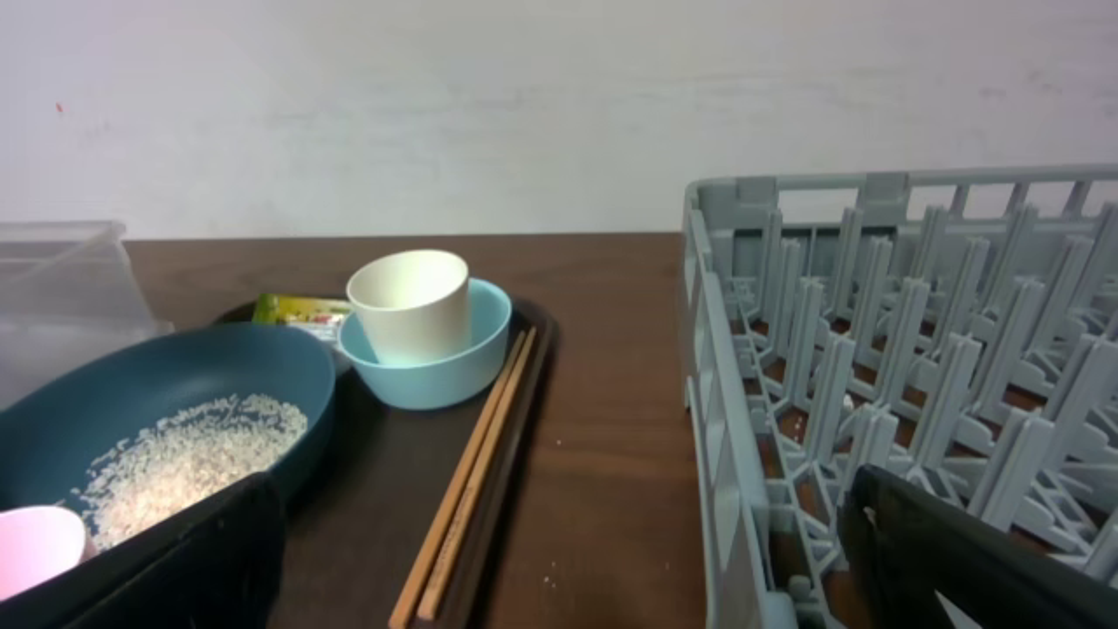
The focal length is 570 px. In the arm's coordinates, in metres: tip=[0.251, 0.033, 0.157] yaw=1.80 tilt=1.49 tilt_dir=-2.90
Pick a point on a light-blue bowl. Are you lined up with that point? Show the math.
Light-blue bowl: at (416, 387)
Spot straight below the gripper: below the picture
Offset right in the picture ≈ -0.102 m
Offset up in the picture ≈ 0.222 m
Picture right, in the arm's axes = (cos(yaw), sin(yaw)) = (cos(1.80), sin(1.80)) = (-0.227, 0.974)
Picture up, in the arm's axes = (-sin(yaw), cos(yaw)) = (-0.974, -0.227)
Move = offset right · picture right + offset up · picture up = -0.102 · (-0.227, 0.974) + 0.222 · (-0.974, -0.227) = (-0.193, -0.150) m
Goal = tip + move = (0.251, 0.033) + (-0.193, -0.150) = (0.058, -0.117) m
Length of the move = √((-0.193)² + (-0.150)²) = 0.244 m
Lined up (within 0.02 m)? 0.244 ≥ 0.02, so no
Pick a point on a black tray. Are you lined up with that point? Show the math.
Black tray: at (362, 509)
Spot straight below the gripper: below the picture
Offset right in the picture ≈ -0.124 m
Offset up in the picture ≈ 0.153 m
Picture right, in the arm's axes = (cos(yaw), sin(yaw)) = (cos(1.80), sin(1.80)) = (-0.227, 0.974)
Picture up, in the arm's axes = (-sin(yaw), cos(yaw)) = (-0.974, -0.227)
Move = offset right · picture right + offset up · picture up = -0.124 · (-0.227, 0.974) + 0.153 · (-0.974, -0.227) = (-0.121, -0.156) m
Goal = tip + move = (0.251, 0.033) + (-0.121, -0.156) = (0.130, -0.123) m
Length of the move = √((-0.121)² + (-0.156)²) = 0.197 m
Lined up (within 0.02 m)? 0.197 ≥ 0.02, so no
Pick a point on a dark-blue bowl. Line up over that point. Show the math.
Dark-blue bowl: at (238, 359)
Spot straight below the gripper: below the picture
Offset right in the picture ≈ -0.243 m
Offset up in the picture ≈ 0.269 m
Picture right, in the arm's axes = (cos(yaw), sin(yaw)) = (cos(1.80), sin(1.80)) = (-0.227, 0.974)
Picture up, in the arm's axes = (-sin(yaw), cos(yaw)) = (-0.974, -0.227)
Move = offset right · picture right + offset up · picture up = -0.243 · (-0.227, 0.974) + 0.269 · (-0.974, -0.227) = (-0.207, -0.298) m
Goal = tip + move = (0.251, 0.033) + (-0.207, -0.298) = (0.044, -0.265) m
Length of the move = √((-0.207)² + (-0.298)²) = 0.363 m
Lined up before moving (within 0.02 m)? 0.363 ≥ 0.02, so no
